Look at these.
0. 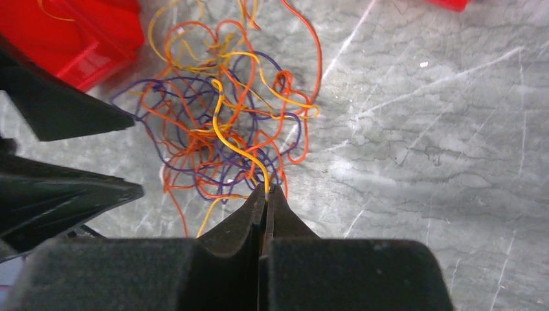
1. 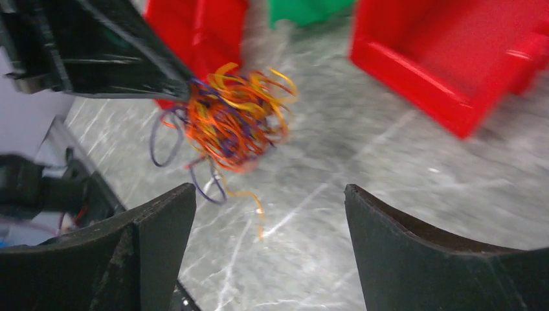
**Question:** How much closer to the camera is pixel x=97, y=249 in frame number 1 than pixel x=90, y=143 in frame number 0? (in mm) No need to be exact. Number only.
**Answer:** 268

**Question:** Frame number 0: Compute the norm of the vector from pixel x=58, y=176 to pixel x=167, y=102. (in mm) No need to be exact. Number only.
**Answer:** 126

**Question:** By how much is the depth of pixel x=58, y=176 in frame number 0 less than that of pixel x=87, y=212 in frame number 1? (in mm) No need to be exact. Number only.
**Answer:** 314

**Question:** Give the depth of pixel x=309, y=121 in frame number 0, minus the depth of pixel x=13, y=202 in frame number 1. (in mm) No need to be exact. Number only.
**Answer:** -181

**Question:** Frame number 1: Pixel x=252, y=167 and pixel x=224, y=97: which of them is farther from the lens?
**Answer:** pixel x=252, y=167

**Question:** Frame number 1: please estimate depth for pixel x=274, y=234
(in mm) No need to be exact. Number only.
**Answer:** 287

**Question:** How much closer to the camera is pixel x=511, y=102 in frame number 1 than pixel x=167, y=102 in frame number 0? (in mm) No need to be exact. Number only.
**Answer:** 65

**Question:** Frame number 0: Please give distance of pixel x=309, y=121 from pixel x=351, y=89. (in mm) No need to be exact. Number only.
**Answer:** 38

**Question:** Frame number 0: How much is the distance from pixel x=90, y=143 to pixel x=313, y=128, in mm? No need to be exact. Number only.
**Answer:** 287

